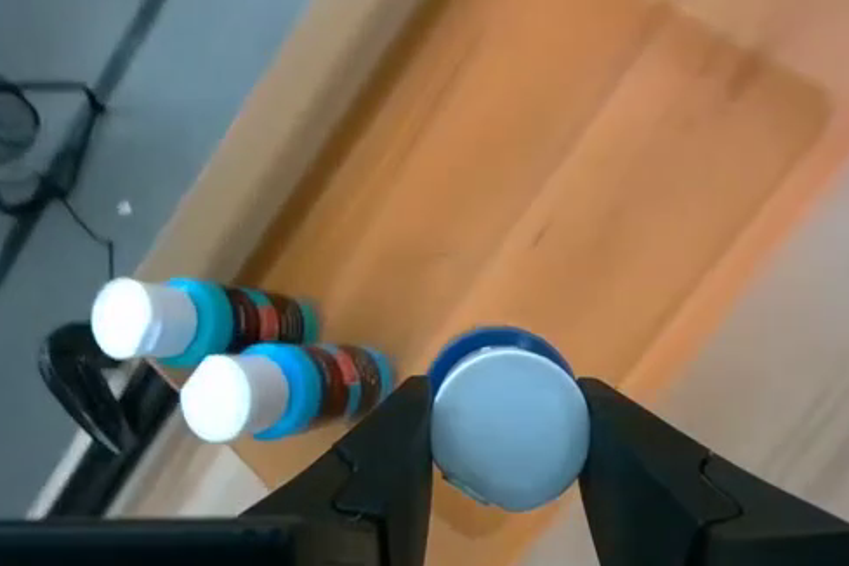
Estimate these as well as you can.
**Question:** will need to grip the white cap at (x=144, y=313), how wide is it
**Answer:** 2.3 cm

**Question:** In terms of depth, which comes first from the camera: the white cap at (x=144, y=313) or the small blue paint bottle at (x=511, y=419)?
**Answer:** the small blue paint bottle

